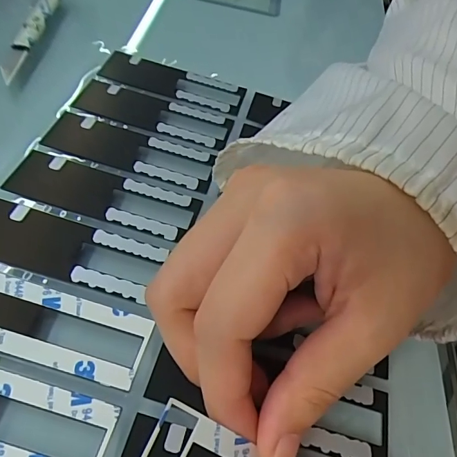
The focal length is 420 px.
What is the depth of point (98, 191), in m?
0.192
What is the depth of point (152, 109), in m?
0.231
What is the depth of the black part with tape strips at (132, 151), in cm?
21.5
